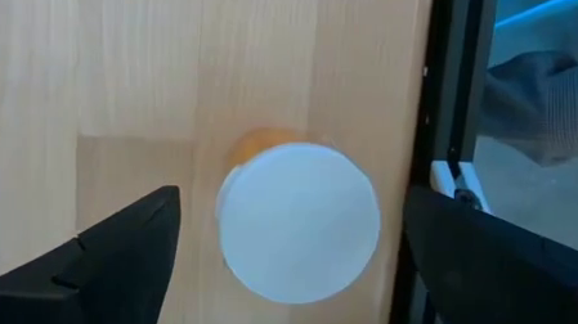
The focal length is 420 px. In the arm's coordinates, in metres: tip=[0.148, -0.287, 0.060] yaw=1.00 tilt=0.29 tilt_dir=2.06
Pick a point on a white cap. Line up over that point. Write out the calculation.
White cap: pixel (301, 221)
Going straight down, the gripper lands at: (290, 209)
Gap right in the picture ≈ 0.004 m
Gap up in the picture ≈ -0.004 m
Picture right, in the arm's axes = (cos(yaw), sin(yaw)) = (cos(1.00), sin(1.00)) = (0.540, 0.841)
Picture up, in the arm's axes = (-sin(yaw), cos(yaw)) = (-0.841, 0.540)
Move = gap right × picture right + gap up × picture up = 0.004 × (0.540, 0.841) + (-0.004) × (-0.841, 0.540) = (0.006, 0.001) m
Goal = tip + move = (0.148, -0.287) + (0.006, 0.001) = (0.154, -0.286) m
Length of the move = √(0.006² + 0.001²) = 0.006 m
Lined up already (within 0.02 m)? 0.006 < 0.02, so yes
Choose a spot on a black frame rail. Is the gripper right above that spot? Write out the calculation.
Black frame rail: pixel (455, 54)
Going straight down, the gripper lands at: (290, 209)
Gap right in the picture ≈ 0.085 m
Gap up in the picture ≈ 0.047 m
Picture right, in the arm's axes = (cos(yaw), sin(yaw)) = (cos(1.00), sin(1.00)) = (0.540, 0.841)
Picture up, in the arm's axes = (-sin(yaw), cos(yaw)) = (-0.841, 0.540)
Move = gap right × picture right + gap up × picture up = 0.085 × (0.540, 0.841) + 0.047 × (-0.841, 0.540) = (0.006, 0.097) m
Goal = tip + move = (0.148, -0.287) + (0.006, 0.097) = (0.154, -0.190) m
Length of the move = √(0.006² + 0.097²) = 0.097 m
Lined up (within 0.02 m)? 0.097 ≥ 0.02, so no
